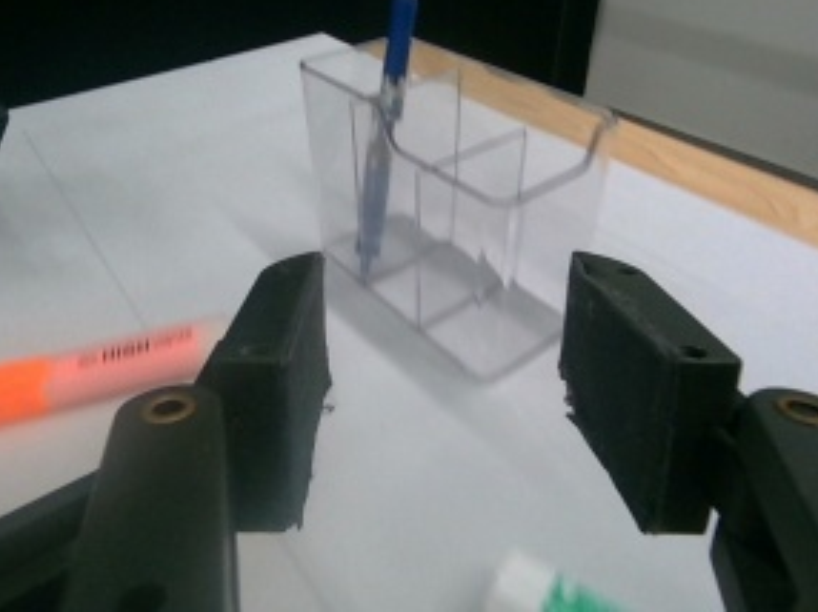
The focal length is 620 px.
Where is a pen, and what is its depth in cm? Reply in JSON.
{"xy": [376, 170], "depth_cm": 25.3}
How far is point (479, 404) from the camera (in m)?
0.245
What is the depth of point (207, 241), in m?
0.342
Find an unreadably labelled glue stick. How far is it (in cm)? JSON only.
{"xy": [10, 390], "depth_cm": 24.1}
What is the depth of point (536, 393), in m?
0.250
